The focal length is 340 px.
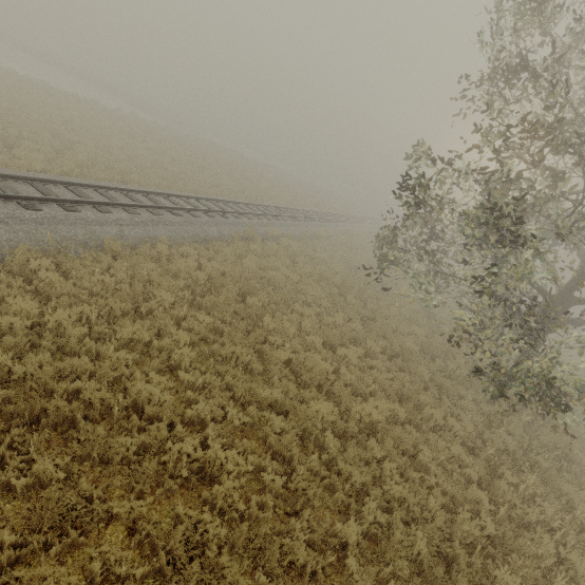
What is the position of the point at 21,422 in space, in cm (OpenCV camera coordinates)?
(-396, 192, 502)

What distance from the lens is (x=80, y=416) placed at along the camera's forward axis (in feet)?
17.3

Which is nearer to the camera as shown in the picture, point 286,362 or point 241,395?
point 241,395

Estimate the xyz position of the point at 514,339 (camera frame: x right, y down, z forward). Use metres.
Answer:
(5.95, 1.26, 8.84)

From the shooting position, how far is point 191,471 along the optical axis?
5.37 metres

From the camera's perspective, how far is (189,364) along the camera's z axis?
24.7ft

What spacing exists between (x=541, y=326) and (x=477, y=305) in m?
1.71

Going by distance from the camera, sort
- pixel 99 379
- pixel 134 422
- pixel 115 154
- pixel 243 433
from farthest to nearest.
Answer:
1. pixel 115 154
2. pixel 243 433
3. pixel 99 379
4. pixel 134 422

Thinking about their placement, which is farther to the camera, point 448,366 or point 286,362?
point 448,366

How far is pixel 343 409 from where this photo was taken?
306 inches

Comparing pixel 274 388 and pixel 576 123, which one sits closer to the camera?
pixel 274 388

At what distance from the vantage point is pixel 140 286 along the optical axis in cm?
880

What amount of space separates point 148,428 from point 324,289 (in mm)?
9721

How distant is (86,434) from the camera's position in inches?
197

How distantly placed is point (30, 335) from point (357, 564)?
6.85 meters

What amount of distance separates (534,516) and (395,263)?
8.69m

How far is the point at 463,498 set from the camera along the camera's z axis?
703cm

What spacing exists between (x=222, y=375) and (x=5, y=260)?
555 centimetres

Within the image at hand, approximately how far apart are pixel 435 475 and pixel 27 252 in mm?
10793

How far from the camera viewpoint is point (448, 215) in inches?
500

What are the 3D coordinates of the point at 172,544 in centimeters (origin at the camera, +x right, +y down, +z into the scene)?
(-153, 322, 429)

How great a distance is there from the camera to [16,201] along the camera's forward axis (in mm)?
9536

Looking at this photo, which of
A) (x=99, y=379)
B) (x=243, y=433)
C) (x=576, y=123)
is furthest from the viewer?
(x=576, y=123)
